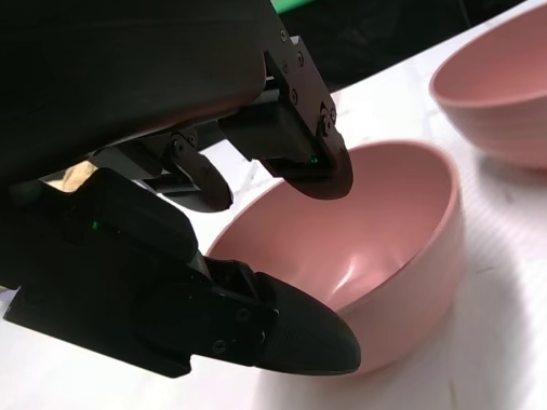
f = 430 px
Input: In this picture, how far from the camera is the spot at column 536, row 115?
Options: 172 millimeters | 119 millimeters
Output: 172 millimeters
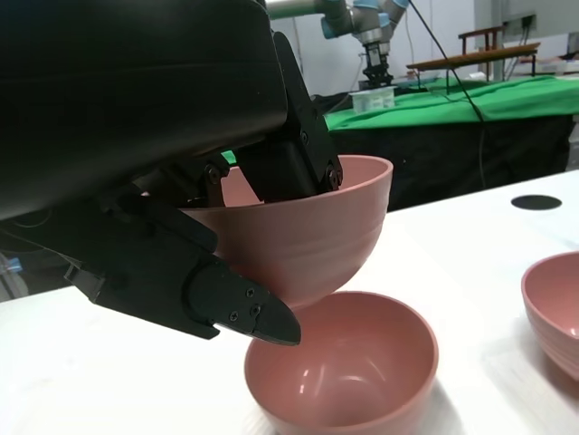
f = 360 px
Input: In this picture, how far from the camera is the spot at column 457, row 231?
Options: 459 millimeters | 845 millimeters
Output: 459 millimeters
